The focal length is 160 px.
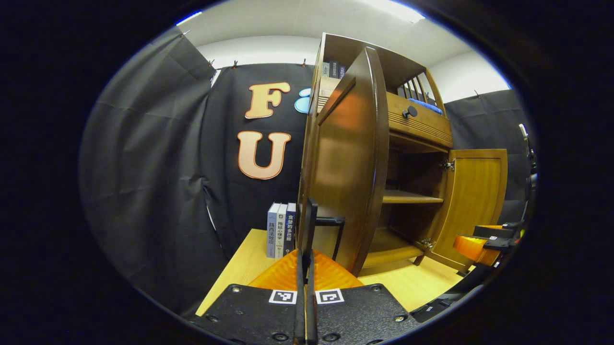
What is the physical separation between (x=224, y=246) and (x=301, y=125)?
1.081 m

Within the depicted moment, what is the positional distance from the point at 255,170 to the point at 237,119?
0.388 metres

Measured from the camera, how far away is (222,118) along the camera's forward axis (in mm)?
813

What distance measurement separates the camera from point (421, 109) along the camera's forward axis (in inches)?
14.81

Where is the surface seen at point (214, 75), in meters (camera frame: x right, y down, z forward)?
(-0.686, -0.850, 0.756)

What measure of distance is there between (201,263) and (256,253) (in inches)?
20.33

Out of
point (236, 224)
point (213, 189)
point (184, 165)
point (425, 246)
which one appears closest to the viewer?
point (425, 246)

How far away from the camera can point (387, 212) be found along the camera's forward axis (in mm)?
799

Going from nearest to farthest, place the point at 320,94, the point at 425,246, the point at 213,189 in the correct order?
the point at 320,94 < the point at 425,246 < the point at 213,189

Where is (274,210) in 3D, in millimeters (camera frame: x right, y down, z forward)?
(-129, 159, 601)

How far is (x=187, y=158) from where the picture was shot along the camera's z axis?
672 mm

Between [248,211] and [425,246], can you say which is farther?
[248,211]

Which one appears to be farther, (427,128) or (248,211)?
(248,211)

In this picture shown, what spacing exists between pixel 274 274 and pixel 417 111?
1.941 feet

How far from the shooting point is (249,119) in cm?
83.1

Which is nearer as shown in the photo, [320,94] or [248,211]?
[320,94]

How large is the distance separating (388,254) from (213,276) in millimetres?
1117

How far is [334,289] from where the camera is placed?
0.214ft

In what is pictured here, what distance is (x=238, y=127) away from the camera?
835 millimetres

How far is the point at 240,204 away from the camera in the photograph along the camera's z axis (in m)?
0.910

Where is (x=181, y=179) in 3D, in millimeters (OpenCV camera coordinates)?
(-678, 26, 633)

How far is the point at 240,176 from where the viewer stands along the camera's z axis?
881mm

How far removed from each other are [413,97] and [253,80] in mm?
1010
